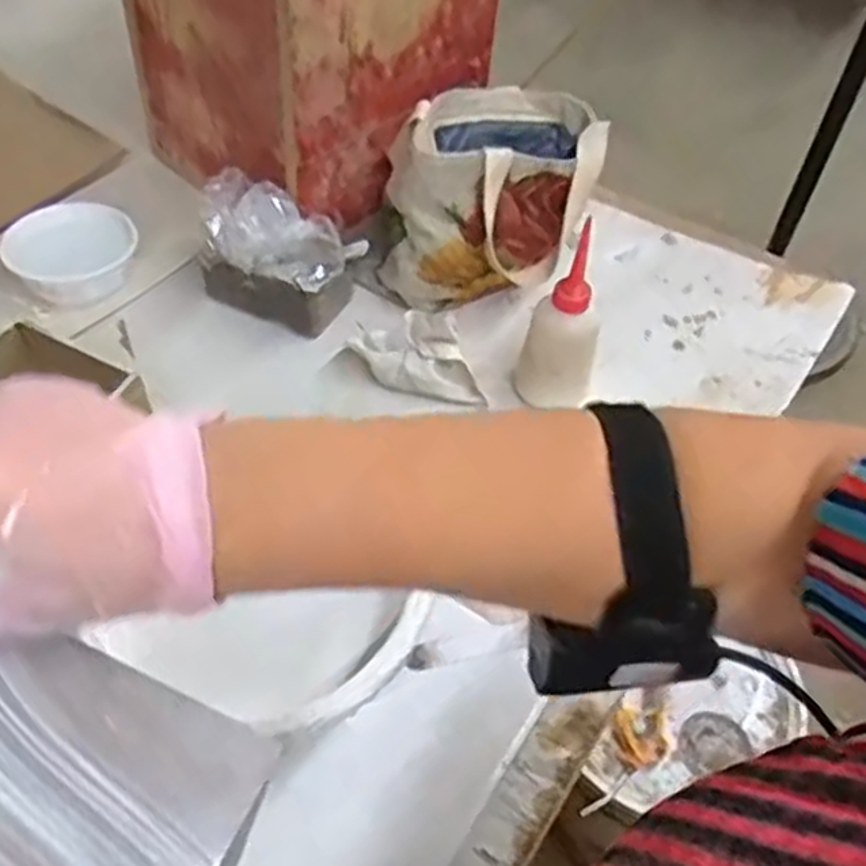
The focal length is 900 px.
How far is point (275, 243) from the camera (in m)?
0.76
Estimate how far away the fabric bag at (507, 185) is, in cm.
84.1
